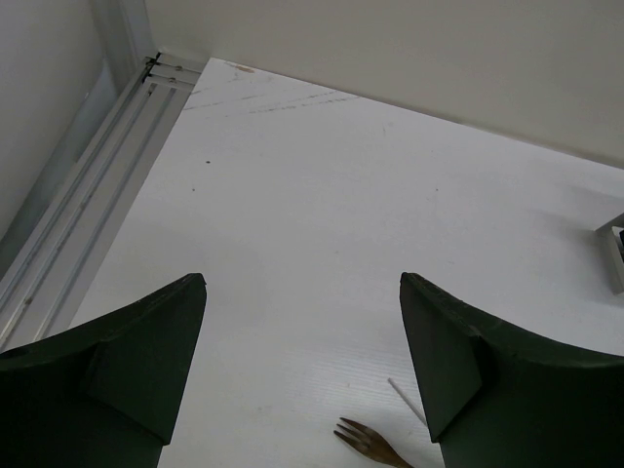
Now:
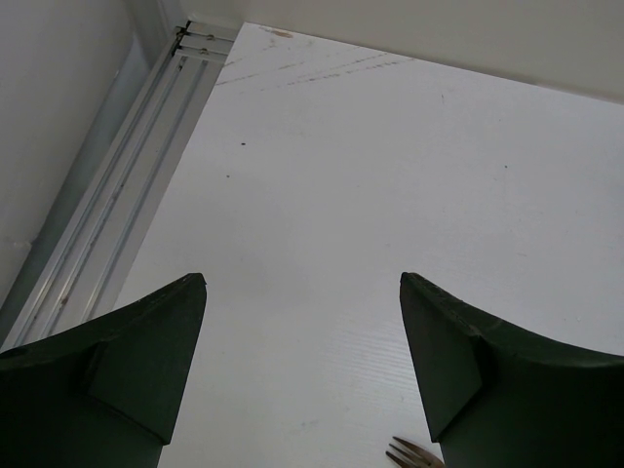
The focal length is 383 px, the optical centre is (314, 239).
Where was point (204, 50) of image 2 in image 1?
[172, 79]
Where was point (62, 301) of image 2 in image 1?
[26, 302]
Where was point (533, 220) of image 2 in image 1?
[459, 234]
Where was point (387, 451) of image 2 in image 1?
[335, 430]
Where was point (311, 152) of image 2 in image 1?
[269, 172]
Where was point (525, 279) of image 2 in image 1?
[452, 282]
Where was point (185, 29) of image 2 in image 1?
[155, 60]
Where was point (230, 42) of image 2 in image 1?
[197, 73]
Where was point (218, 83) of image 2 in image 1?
[186, 108]
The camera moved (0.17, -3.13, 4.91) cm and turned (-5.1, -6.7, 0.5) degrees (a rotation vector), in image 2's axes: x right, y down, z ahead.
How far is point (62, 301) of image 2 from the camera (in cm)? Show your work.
Same point in image 1: (26, 302)
Lens distortion: small
With the camera's turn undone = (26, 302) rotated by (5.1, 6.7, -0.5) degrees = (94, 266)
Parallax in y = 266 - 301 = -35 px
Pixels from centre = 266 - 239 = 27 px
Depth = (focal length * move down - pixels from centre * move ahead) / parallax = (383 * (-3.13) - 27 * 4.91) / (-35) = (-1198.79 - 132.57) / (-35) = -1331.36 / (-35) = 38.0 cm
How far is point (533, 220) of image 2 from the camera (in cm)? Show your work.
Same point in image 1: (459, 234)
Lens distortion: small
With the camera's turn undone = (459, 234) rotated by (5.1, 6.7, -0.5) degrees = (514, 197)
Parallax in y = 197 - 220 = -23 px
Pixels from centre = 197 - 239 = -42 px
Depth = (focal length * move down - pixels from centre * move ahead) / parallax = (383 * (-3.13) - (-42) * 4.91) / (-23) = (-1198.79 - (-206.22)) / (-23) = -992.57 / (-23) = 43.2 cm
